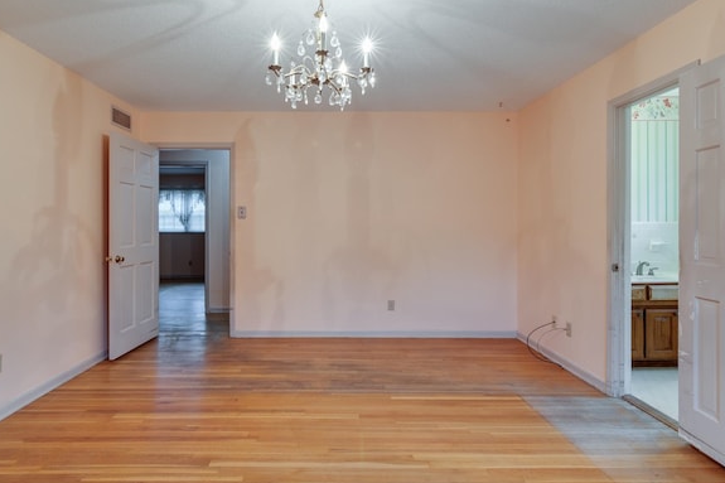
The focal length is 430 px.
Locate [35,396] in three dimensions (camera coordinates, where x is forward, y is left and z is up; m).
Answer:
(3.07, 2.27, -1.08)

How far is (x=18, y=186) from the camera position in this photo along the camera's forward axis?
292 centimetres

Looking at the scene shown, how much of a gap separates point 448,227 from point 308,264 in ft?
5.19

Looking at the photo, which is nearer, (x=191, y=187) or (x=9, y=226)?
(x=9, y=226)

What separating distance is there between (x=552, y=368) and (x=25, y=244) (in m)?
4.13

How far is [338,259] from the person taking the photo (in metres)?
4.73

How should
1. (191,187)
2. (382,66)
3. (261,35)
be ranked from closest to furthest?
(261,35), (382,66), (191,187)

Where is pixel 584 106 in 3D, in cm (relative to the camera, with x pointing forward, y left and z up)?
(339, -177, 108)

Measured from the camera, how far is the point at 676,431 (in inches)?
99.7

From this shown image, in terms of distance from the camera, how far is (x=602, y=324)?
3179 mm

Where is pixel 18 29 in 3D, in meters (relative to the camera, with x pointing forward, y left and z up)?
(2.74, 2.16, 1.33)

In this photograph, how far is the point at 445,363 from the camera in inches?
150

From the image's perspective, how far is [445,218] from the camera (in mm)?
4716

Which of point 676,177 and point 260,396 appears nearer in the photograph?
point 260,396

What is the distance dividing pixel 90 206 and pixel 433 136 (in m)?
3.36

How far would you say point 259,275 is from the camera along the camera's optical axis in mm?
4730

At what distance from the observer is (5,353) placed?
283 centimetres

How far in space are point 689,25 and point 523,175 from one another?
7.30 feet

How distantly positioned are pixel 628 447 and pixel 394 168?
3.23 metres

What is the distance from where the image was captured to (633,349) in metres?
3.70

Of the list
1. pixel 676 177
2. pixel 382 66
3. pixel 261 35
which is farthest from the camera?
pixel 676 177

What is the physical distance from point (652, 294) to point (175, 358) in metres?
4.25

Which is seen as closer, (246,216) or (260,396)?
(260,396)
